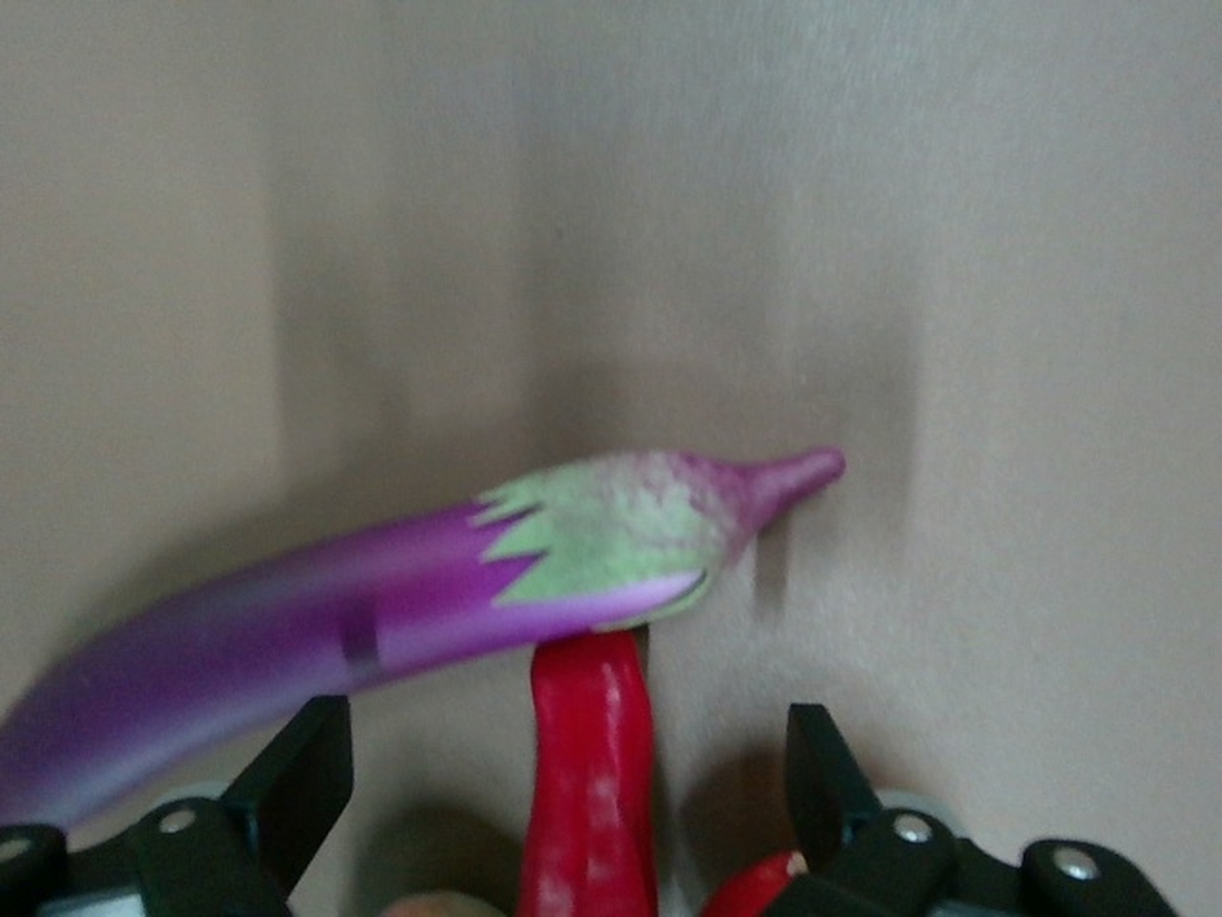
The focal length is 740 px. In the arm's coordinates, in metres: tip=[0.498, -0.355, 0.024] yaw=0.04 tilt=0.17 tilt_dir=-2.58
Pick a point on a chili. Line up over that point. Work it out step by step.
Chili: pixel (592, 803)
Going straight down, the gripper lands at: (570, 746)
Gap right in the image ≈ 0.007 m
Gap up in the image ≈ -0.007 m
Image right, in the arm's axes = (cos(yaw), sin(yaw)) = (cos(0.04), sin(0.04)) = (0.999, 0.040)
Image up, in the arm's axes = (-sin(yaw), cos(yaw)) = (-0.040, 0.999)
Move = gap right × image right + gap up × image up = 0.007 × (0.999, 0.040) + (-0.007) × (-0.040, 0.999) = (0.007, -0.007) m
Goal = tip + move = (0.498, -0.355) + (0.007, -0.007) = (0.505, -0.362) m
Distance to move = √(0.007² + (-0.007)²) = 0.010 m
Lined up to begin with (within 0.02 m)? 0.010 < 0.02, so yes
